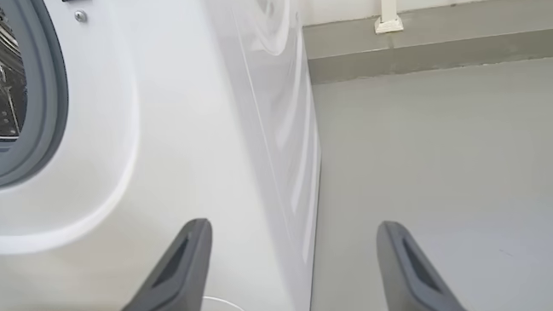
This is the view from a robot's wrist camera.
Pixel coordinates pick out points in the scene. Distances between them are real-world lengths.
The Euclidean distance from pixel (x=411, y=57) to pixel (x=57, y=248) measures 840 millimeters.
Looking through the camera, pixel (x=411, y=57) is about 982 millimeters away.
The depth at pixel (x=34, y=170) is 397 millimeters.
